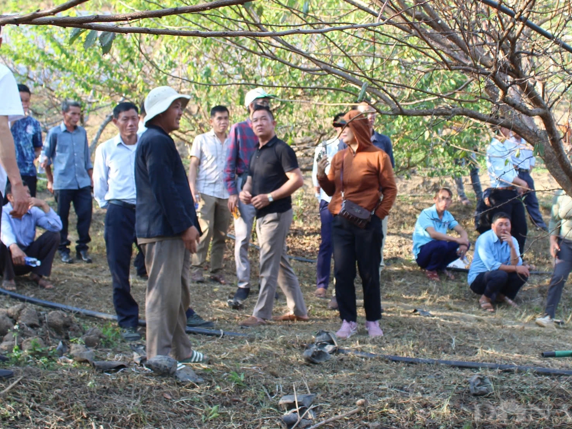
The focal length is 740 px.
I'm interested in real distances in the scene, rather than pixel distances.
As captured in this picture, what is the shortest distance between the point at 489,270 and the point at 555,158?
4.71 metres

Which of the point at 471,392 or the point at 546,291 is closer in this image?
the point at 471,392

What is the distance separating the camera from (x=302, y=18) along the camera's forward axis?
340cm

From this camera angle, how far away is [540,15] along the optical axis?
144 inches

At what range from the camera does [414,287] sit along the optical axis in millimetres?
8733

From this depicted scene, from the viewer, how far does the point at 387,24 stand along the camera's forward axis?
2.30 m

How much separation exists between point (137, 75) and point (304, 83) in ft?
8.71

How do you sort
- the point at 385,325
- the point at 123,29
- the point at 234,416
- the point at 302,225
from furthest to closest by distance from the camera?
the point at 302,225 > the point at 385,325 > the point at 234,416 > the point at 123,29

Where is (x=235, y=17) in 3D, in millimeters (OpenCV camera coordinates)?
(-430, -1680, 6272)

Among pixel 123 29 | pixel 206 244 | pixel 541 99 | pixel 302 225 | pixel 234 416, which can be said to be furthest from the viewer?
pixel 302 225

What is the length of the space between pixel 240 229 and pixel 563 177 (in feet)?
13.6

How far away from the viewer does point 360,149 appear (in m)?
6.07

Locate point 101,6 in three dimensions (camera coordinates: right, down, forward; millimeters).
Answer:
(-2325, -2628, 9383)

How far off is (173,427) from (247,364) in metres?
1.08

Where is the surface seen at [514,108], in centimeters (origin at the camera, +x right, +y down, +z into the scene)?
(102, -47, 323)

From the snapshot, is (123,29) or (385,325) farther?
(385,325)

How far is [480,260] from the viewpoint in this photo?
26.7 ft

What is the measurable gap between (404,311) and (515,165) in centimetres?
378

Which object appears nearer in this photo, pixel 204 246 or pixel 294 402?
pixel 294 402

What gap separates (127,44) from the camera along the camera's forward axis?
9.01 metres

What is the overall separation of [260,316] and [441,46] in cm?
361

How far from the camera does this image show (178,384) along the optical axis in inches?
179

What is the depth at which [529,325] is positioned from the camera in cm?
713
